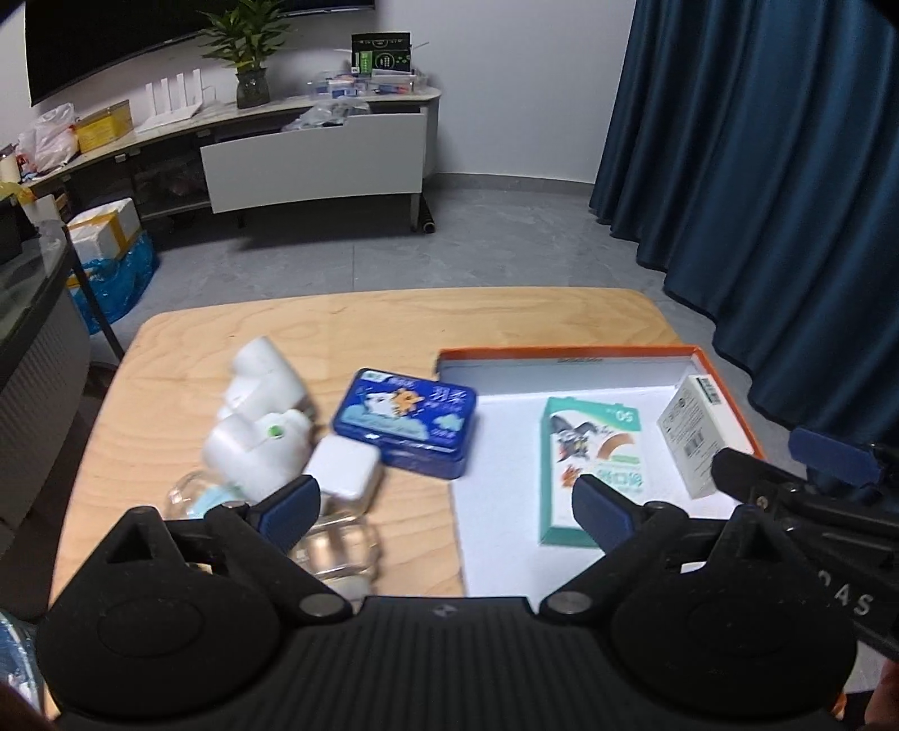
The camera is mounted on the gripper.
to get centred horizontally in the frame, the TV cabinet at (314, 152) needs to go right.
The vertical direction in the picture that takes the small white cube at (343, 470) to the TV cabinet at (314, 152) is up.
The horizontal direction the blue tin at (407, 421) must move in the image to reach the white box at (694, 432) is right.
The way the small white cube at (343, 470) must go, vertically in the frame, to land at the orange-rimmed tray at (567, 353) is up.
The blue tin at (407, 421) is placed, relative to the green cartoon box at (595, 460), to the left in this shot.
